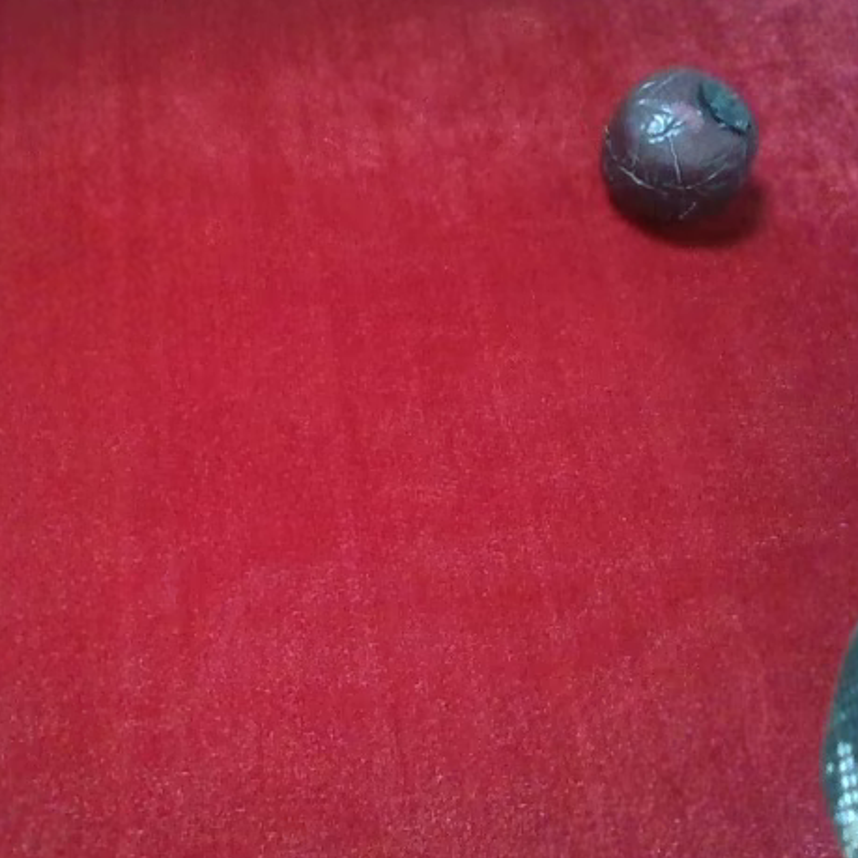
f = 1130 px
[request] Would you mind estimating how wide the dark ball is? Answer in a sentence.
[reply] The span of the dark ball from edge to edge is 5.7 centimetres.
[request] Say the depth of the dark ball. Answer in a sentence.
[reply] Relative to the camera, the dark ball sits at a depth of 43.7 centimetres.
